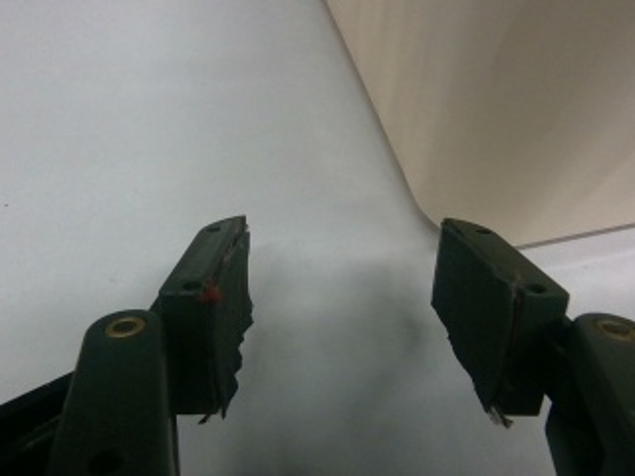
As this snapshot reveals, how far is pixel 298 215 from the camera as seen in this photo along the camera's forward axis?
0.145m

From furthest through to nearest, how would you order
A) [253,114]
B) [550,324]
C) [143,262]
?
[253,114]
[143,262]
[550,324]

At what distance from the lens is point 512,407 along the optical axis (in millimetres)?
77

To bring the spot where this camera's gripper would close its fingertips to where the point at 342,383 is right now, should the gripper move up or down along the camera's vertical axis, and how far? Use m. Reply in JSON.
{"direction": "down", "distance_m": 0.032}

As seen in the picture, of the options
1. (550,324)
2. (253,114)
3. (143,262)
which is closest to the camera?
(550,324)

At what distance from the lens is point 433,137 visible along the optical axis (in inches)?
4.49

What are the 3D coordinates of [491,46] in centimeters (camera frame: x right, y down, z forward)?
(3.4, -3.8, 8.6)

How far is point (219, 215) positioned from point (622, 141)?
0.369ft

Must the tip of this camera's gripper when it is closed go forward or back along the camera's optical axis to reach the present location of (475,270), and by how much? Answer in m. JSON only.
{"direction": "back", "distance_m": 0.029}

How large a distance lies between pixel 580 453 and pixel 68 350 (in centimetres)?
12.0

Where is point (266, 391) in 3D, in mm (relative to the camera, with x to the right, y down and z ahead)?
(-14, 41, 114)

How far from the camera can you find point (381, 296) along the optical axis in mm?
130

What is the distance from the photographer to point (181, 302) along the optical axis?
69 mm

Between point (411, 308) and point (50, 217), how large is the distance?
120mm

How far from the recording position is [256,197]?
0.148 m

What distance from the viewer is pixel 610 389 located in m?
0.056

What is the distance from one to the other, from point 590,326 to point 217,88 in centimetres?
15.7

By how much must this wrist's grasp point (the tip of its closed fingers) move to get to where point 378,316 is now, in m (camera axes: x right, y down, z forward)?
(0.012, 0.015, 0.013)

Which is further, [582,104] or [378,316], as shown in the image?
[378,316]

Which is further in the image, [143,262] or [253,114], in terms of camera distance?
[253,114]

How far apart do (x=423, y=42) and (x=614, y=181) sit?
2.44 inches

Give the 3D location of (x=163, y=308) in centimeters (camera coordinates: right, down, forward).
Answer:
(-2.5, 1.2, 7.0)

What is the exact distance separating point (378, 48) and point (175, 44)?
3.88 inches

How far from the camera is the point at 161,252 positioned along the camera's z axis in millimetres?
135

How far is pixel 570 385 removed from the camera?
67 millimetres

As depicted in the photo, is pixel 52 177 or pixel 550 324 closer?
pixel 550 324

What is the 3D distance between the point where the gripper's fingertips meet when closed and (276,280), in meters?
0.026
